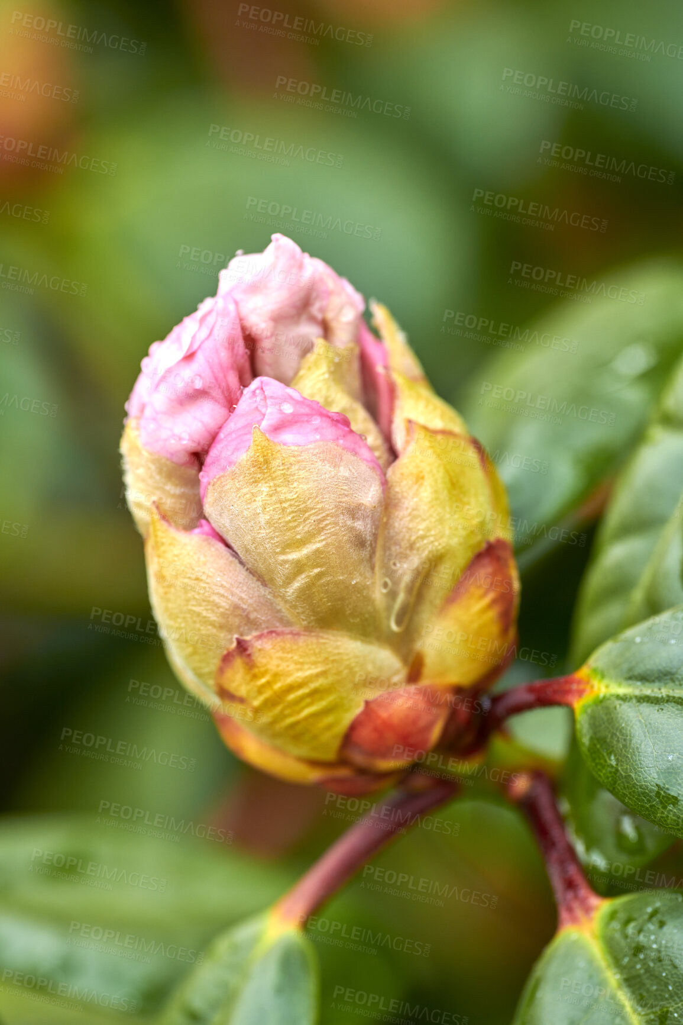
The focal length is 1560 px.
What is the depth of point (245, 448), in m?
0.097
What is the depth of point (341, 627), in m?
0.103
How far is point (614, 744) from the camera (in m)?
0.103
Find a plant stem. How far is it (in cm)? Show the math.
Location: (359, 847)
Edges: (278, 918), (450, 781)
Apparent size = sqrt((450 - 278)^2 + (918 - 781)^2) = 220 px
Real size: about 1.7 cm
Distance from the camera = focal length * real size / apparent size = 1560 * 1.7 / 220 = 12.1 cm
